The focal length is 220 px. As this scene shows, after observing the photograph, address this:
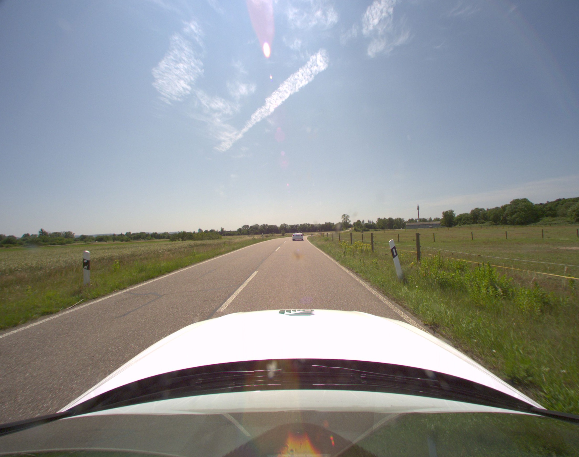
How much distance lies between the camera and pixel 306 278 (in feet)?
21.8

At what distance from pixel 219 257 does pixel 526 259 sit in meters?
15.7

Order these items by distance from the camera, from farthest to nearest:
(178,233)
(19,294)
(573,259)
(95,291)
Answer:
(178,233)
(573,259)
(19,294)
(95,291)

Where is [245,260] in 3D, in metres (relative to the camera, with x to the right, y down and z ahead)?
(-2.44, 1.68, 10.91)

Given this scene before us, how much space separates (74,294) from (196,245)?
2466 cm

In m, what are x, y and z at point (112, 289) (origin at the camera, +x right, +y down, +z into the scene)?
(-4.86, 1.66, 5.82)

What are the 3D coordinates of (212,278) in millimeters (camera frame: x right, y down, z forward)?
(-2632, 1645, 7041)

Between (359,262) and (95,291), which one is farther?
(359,262)

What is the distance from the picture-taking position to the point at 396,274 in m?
5.72

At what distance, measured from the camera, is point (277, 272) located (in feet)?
25.8

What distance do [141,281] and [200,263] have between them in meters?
3.99

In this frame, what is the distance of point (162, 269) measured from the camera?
817 centimetres

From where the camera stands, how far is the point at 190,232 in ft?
222

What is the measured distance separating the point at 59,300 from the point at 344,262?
8.57 meters

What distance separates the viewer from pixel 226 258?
1228cm

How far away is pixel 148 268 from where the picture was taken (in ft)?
27.4

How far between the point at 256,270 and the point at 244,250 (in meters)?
9.67

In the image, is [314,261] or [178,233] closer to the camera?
[314,261]

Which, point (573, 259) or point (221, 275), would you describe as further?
point (573, 259)

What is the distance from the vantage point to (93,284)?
5651 millimetres

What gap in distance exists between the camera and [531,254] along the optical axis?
1207 centimetres

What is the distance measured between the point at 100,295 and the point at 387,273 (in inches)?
299

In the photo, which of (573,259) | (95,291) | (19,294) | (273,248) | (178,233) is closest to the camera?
(95,291)
